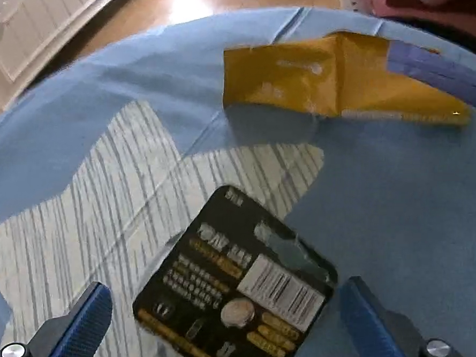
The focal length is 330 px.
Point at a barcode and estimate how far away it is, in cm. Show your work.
Position in the image: (283, 294)
Endpoints: (270, 311), (293, 275)
Size in pixels = sqrt((293 - 270)**2 + (311 - 275)**2) = 43 px
Real size ~ 1.6 cm
Distance from the camera = focal length * real size / size in pixels = 330 * 1.6 / 43 = 12.3 cm
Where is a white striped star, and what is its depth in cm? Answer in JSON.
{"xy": [104, 225], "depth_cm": 16.1}
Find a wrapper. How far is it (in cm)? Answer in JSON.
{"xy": [339, 80], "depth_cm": 14.6}
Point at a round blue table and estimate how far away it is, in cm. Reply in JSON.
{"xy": [473, 267], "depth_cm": 10.6}
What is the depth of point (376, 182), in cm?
13.9
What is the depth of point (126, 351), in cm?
12.3
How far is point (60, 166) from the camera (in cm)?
19.3
